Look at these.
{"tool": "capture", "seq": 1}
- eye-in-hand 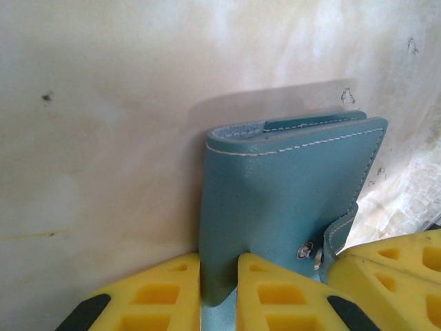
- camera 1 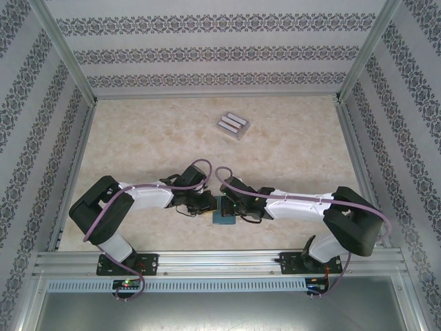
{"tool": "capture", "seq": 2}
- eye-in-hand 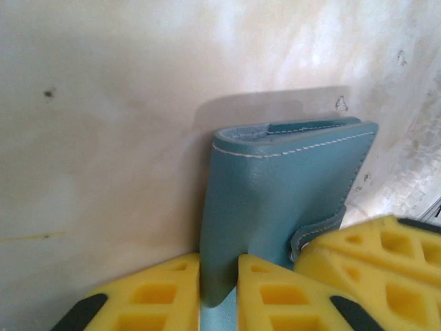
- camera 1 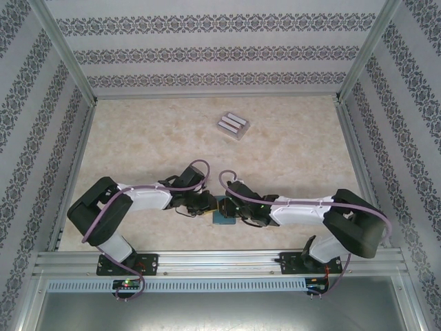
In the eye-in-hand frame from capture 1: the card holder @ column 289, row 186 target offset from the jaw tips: 22 millimeters right / 30 millimeters up / 3 millimeters forward
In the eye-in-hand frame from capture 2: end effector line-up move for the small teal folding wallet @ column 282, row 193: 20 millimeters right / 28 millimeters up
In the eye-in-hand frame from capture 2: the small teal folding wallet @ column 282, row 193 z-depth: 83 millimeters
